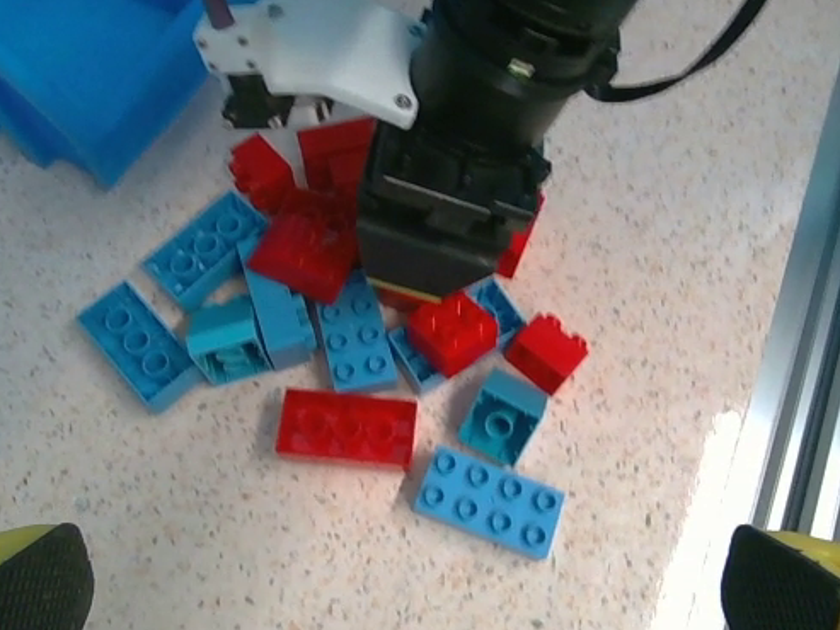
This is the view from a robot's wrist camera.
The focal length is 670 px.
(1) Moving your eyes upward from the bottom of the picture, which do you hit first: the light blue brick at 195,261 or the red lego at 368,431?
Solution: the red lego
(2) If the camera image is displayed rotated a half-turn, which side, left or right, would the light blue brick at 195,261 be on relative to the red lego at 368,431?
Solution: right
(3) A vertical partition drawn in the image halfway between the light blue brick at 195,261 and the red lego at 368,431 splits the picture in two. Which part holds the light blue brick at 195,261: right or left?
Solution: left
